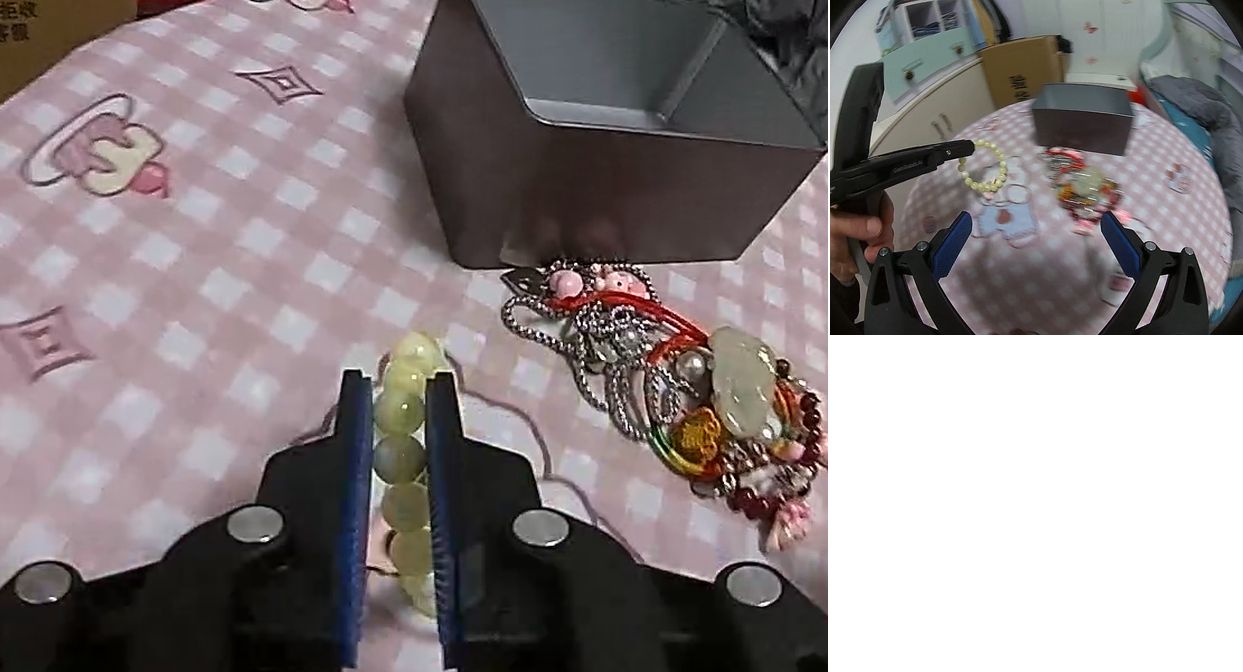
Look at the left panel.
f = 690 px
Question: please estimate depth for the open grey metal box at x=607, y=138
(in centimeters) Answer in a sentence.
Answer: The z-distance from the camera to the open grey metal box at x=607, y=138 is 19 cm.

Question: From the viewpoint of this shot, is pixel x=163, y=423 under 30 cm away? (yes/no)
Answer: Yes

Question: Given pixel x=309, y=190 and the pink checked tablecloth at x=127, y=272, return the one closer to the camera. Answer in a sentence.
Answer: Measured from the camera, the closer of pixel x=309, y=190 and the pink checked tablecloth at x=127, y=272 is the pink checked tablecloth at x=127, y=272.

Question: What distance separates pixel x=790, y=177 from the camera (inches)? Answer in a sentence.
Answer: Along the camera's viewing axis, pixel x=790, y=177 is 9 in out.

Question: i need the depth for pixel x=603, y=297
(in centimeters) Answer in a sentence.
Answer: Pixel x=603, y=297 lies at roughly 24 cm from the camera.

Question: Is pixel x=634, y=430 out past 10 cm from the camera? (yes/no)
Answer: Yes

